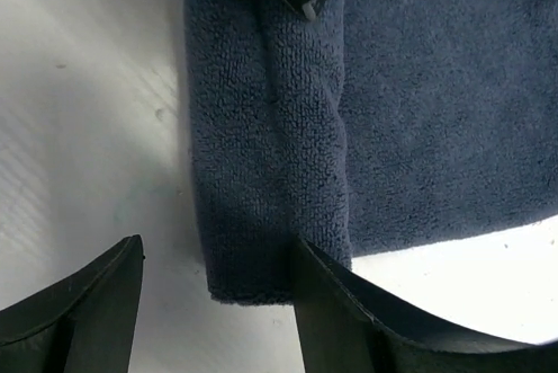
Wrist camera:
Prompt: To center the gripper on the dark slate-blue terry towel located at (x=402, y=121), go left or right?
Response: I'm going with right.

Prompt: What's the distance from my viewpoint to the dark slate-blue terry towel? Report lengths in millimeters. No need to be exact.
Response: The camera is 174 millimeters from the dark slate-blue terry towel.

